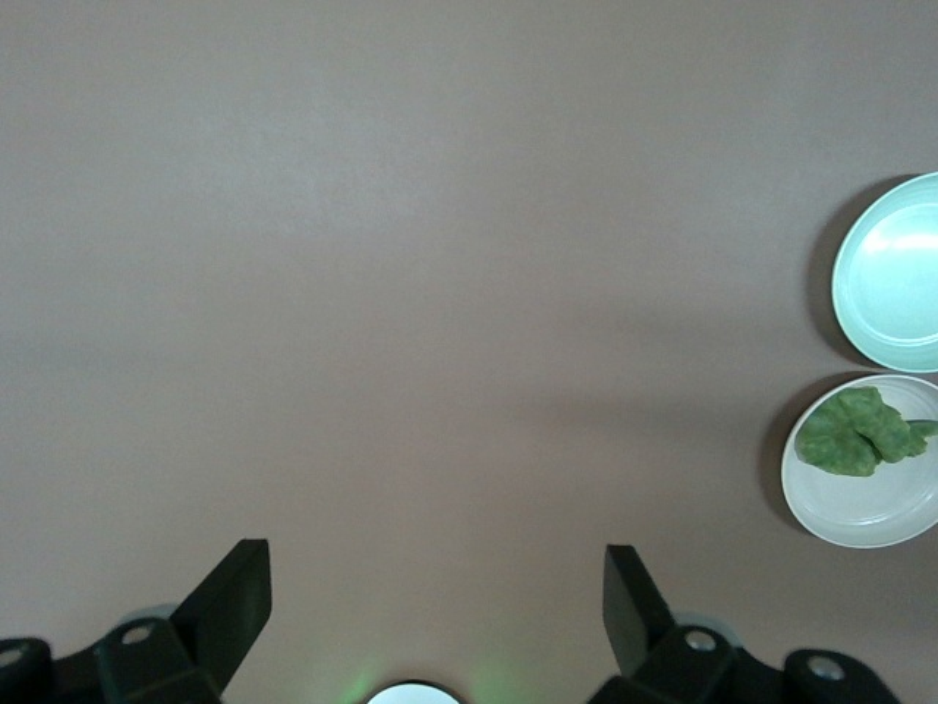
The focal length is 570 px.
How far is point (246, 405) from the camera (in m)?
0.641
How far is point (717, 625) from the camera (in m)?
0.676
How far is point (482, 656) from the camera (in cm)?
69.5
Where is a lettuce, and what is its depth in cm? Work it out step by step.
Location: (855, 433)
Edge pixels: (815, 411), (902, 458)
Apparent size = sqrt((902 - 815)^2 + (458 - 411)^2) = 99 px
True size ≈ 10.5 cm
Distance = focal length * true size / apparent size = 570 * 10.5 / 99 = 60.5 cm
